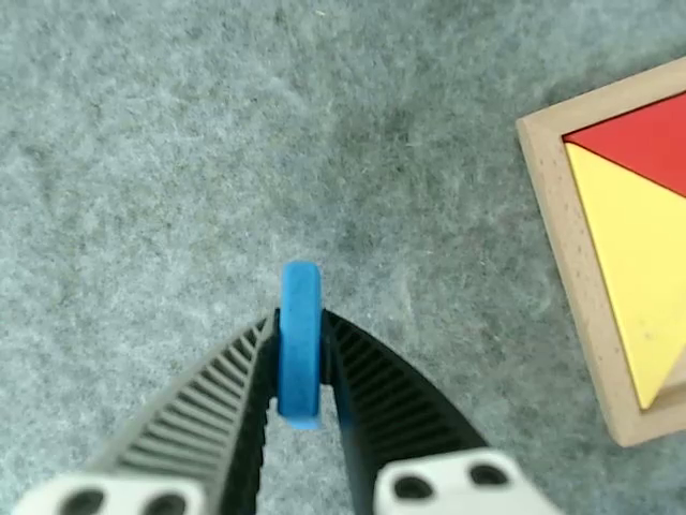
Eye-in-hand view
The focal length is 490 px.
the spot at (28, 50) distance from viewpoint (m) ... 0.151
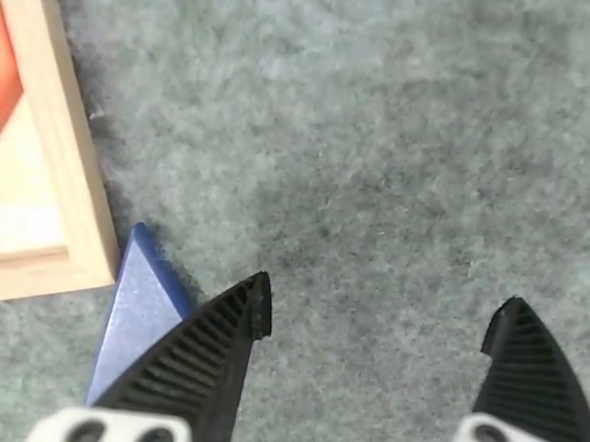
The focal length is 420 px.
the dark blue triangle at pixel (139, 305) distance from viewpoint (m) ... 0.127
